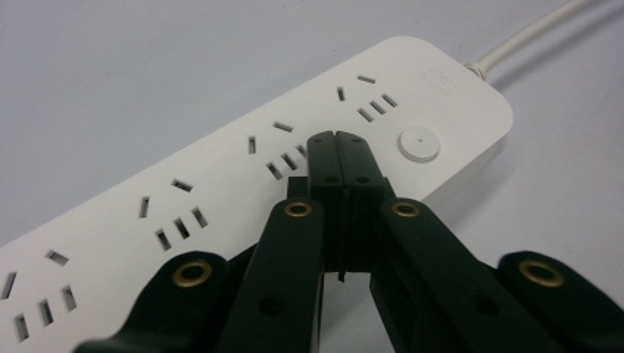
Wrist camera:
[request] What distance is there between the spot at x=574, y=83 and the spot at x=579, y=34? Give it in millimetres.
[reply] About 44 millimetres, straight-line.
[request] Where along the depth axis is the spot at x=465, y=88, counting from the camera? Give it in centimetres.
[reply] It's roughly 13.0 centimetres from the lens.
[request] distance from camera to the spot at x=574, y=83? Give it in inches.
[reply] It's 6.8 inches away.
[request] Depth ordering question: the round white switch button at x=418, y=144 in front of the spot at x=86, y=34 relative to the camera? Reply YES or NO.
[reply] YES
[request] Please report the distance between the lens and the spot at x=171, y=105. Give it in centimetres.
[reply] Somewhere near 17.1 centimetres.
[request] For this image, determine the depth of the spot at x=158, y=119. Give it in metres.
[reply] About 0.166 metres from the camera.
